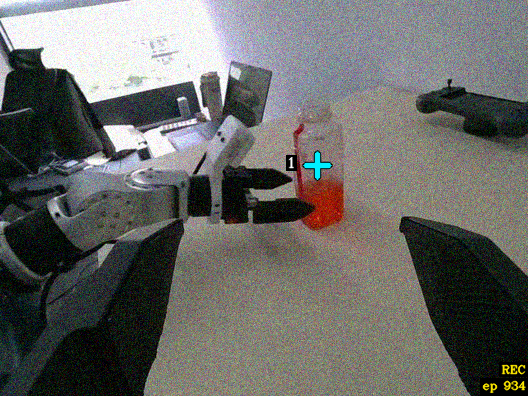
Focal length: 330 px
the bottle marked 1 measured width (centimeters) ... 6.1
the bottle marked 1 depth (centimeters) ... 37.6
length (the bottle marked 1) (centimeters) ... 15.9
